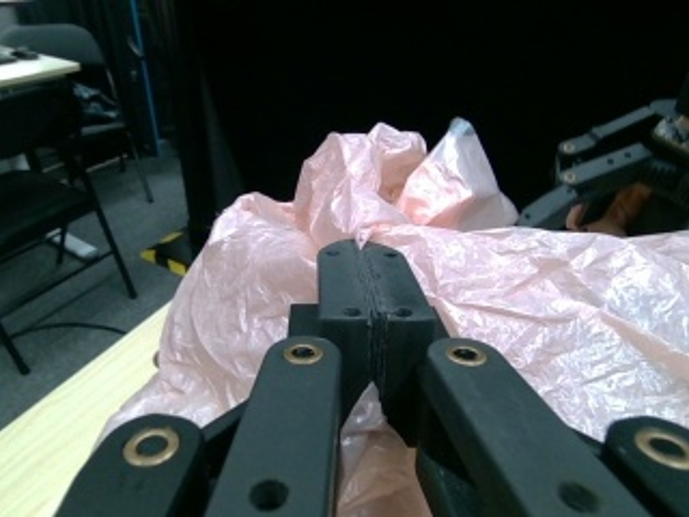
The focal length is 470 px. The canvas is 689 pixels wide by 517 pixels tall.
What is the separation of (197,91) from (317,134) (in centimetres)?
48.2

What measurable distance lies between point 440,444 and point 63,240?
204.8cm

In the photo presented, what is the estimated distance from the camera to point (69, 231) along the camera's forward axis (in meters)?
1.956

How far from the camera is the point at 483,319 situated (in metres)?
0.115

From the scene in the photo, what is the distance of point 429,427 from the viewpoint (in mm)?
80

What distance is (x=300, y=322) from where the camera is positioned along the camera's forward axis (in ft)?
0.307

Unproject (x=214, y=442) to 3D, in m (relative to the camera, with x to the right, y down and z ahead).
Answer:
(-0.019, 0.027, 0.067)

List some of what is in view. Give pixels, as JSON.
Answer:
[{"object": "film", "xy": [530, 291]}]

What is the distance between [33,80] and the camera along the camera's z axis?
4.645 feet

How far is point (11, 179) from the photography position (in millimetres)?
1469

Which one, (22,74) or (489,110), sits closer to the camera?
(489,110)

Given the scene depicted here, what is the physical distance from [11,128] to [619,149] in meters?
1.371

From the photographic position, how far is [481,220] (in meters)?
0.175

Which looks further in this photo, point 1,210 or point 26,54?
point 26,54

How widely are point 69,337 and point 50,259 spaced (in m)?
0.499

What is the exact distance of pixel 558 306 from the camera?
0.389 ft

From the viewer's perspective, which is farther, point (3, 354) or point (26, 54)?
point (26, 54)

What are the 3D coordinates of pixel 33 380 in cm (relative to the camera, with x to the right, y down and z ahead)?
(-92.6, 36.3, 133.0)
